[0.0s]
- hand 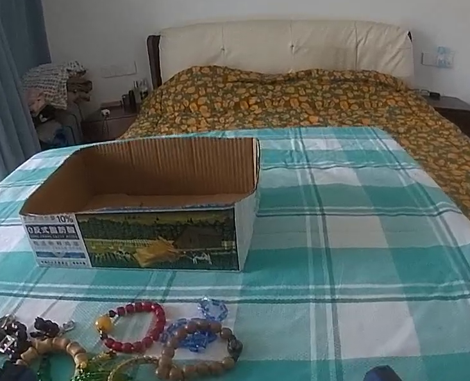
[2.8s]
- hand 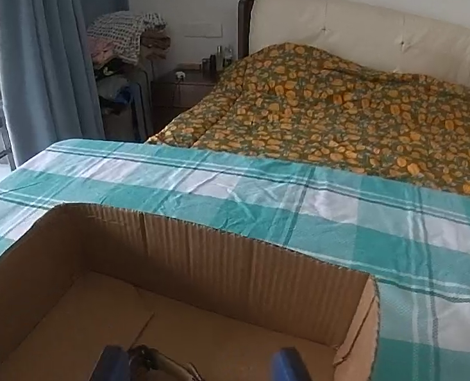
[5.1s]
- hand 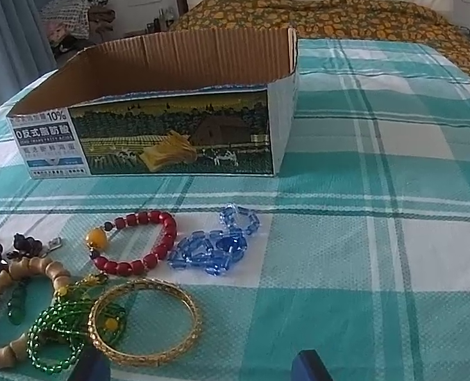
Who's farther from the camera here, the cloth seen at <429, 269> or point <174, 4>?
point <174, 4>
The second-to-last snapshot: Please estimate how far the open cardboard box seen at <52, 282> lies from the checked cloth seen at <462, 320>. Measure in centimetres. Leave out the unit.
42.1
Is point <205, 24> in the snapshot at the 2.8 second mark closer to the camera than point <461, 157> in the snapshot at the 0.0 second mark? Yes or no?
no
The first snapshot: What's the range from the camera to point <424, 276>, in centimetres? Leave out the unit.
40.2
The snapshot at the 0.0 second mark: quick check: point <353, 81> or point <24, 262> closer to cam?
point <24, 262>
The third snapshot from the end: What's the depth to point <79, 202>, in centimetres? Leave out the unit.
59.7
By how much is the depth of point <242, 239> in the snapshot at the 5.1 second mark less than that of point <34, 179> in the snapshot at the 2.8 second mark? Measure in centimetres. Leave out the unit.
32.0
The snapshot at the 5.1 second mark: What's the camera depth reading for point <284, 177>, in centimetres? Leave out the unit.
34.7
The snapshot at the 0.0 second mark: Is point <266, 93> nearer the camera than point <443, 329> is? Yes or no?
no
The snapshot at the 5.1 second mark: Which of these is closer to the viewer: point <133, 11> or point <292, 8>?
point <292, 8>
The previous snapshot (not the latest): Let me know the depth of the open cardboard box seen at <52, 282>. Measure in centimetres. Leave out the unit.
34.9
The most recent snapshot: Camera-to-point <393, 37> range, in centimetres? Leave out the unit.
187.7
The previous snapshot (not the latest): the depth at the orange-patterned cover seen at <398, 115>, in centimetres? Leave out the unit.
175.1
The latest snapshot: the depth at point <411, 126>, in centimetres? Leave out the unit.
41.4
